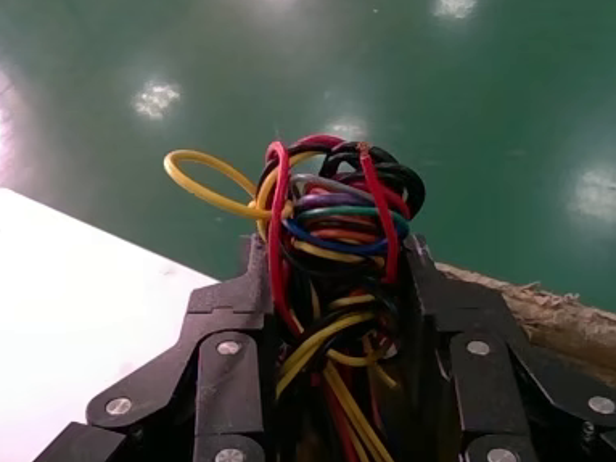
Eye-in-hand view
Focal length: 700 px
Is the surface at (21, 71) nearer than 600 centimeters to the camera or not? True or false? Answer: True.
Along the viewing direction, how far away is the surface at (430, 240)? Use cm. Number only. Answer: 144.7
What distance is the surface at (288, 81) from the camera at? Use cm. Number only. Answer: 196.3
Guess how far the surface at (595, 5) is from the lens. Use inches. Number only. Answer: 72.7
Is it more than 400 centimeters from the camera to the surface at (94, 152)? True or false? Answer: False.
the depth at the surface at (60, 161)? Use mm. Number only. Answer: 1978
